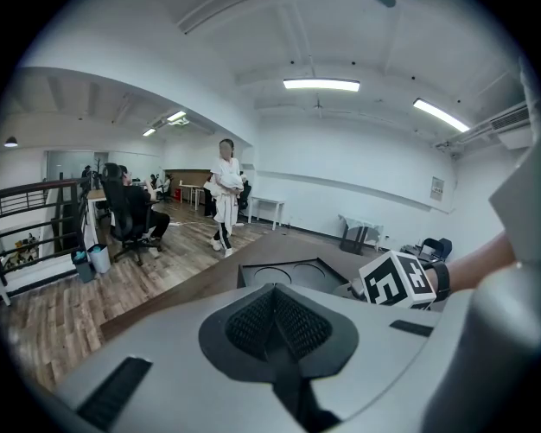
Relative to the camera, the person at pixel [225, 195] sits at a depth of 182.0 cm.
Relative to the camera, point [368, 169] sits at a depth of 281.4 cm.
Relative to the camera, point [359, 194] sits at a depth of 306.5 cm.
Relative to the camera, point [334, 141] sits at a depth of 297.4 cm.
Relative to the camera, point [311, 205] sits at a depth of 363.7 cm.
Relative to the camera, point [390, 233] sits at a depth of 287.7 cm.
